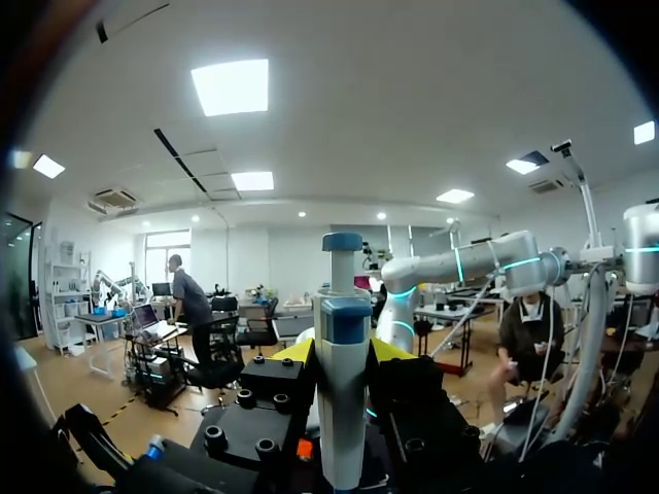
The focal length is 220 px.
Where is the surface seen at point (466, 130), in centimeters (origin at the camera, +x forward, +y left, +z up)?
(180.5, -139.2, 140.6)

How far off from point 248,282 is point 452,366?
4432mm

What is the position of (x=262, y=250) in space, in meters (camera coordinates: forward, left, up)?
(5.007, 1.871, 0.173)

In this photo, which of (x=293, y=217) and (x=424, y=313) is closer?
(x=424, y=313)

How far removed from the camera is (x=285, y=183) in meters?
3.229

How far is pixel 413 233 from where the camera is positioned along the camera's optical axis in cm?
617.8

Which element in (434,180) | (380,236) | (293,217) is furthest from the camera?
(380,236)

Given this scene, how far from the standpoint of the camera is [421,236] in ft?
20.476

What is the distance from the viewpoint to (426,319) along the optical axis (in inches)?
166.46

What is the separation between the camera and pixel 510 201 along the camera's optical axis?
12.986 feet

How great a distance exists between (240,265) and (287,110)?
401.5cm

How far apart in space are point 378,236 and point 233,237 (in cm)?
382.4

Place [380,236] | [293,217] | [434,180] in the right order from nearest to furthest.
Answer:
[434,180] → [293,217] → [380,236]

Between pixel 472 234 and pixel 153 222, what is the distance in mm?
8604

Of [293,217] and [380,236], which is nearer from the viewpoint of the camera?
[293,217]

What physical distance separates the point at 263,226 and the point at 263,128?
3.524 metres

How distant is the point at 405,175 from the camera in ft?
10.255

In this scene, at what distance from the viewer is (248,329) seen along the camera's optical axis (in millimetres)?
2670

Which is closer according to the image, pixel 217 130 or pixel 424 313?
pixel 217 130

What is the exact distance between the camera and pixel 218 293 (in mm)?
3780

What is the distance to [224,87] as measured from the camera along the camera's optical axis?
107.8 centimetres

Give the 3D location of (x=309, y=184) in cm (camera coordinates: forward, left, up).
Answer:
(335.0, 49.5, 117.3)

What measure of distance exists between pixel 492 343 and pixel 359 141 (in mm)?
3452
